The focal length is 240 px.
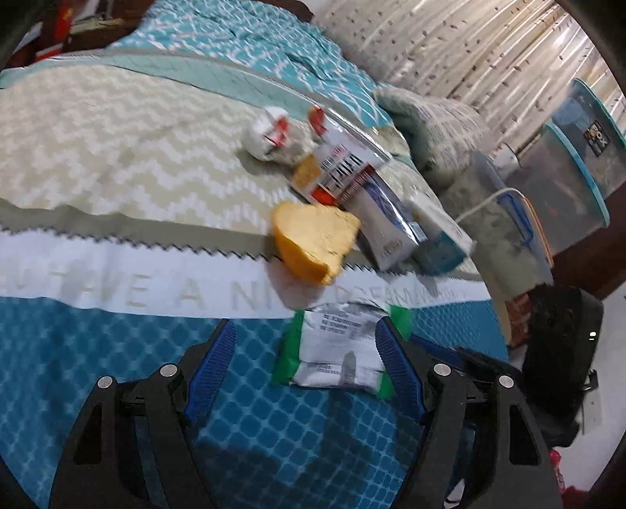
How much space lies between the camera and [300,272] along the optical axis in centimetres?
16.7

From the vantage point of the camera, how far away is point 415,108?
60.4cm

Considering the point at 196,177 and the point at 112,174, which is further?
the point at 196,177

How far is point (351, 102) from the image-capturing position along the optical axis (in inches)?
23.33

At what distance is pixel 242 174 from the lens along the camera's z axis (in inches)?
8.13

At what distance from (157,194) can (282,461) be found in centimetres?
19.4

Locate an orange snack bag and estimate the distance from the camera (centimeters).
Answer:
(315, 238), 17.1 centimeters

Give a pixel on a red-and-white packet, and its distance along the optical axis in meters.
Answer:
(340, 172), 0.208 meters

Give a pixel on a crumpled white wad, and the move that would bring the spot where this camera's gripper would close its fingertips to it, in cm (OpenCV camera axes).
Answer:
[274, 134], offset (-3.0, -15.6, 7.4)

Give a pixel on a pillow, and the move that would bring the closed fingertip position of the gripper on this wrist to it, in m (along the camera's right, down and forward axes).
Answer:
(434, 129), offset (0.402, -0.455, 0.464)

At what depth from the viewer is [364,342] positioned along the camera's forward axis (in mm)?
148

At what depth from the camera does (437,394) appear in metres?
0.064

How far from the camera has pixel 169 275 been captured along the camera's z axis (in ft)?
0.414

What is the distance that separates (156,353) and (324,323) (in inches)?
3.82

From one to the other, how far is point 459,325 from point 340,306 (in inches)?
9.71

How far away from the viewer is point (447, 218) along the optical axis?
24.3 centimetres

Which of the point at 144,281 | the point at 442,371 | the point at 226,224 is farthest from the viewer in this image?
the point at 226,224

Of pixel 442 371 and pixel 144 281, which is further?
pixel 144 281

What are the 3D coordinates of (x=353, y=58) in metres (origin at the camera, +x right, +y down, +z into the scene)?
(0.365, -1.587, 1.334)

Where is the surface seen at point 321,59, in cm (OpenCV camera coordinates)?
(7.4, -105.2, 91.1)

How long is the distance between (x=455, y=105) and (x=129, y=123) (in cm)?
112.9

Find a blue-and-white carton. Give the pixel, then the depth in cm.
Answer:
(381, 221), 21.7 cm

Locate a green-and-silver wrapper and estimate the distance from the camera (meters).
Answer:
(336, 344), 0.139 meters
